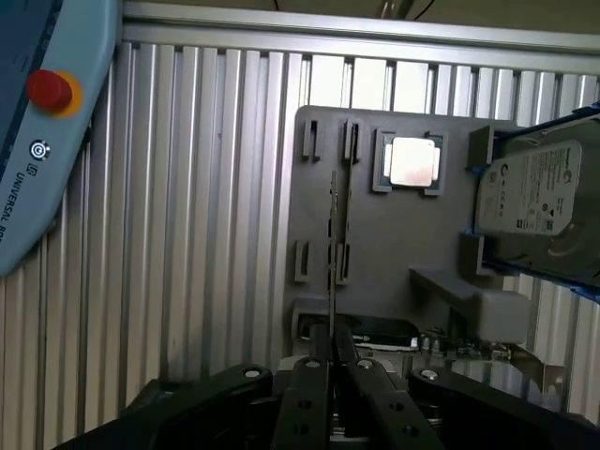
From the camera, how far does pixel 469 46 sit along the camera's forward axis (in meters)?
0.351

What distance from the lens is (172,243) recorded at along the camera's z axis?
0.351m

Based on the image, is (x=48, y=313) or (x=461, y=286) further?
(x=48, y=313)

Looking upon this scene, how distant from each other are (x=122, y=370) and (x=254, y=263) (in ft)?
0.547

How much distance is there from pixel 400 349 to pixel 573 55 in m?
0.325

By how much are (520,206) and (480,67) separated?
0.513 ft

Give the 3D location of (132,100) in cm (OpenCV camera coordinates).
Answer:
(-15.7, -12.1, 34.5)

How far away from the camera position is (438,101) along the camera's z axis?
34.6cm

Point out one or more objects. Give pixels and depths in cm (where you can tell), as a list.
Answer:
- ram (332, 246)
- grey fixture plate (394, 233): 34.3 cm
- square processor (410, 161): 32.6 cm
- hard drive (534, 191): 25.6 cm

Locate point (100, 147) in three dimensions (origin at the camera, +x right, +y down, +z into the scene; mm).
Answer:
(-188, -77, 346)

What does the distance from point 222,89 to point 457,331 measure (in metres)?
0.312

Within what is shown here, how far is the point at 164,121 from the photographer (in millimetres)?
346

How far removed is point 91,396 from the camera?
0.356 m

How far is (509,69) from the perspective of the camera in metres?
0.347

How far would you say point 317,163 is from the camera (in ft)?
1.119

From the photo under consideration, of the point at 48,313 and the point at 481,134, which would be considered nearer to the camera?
the point at 481,134

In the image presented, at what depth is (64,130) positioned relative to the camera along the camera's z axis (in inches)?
11.89
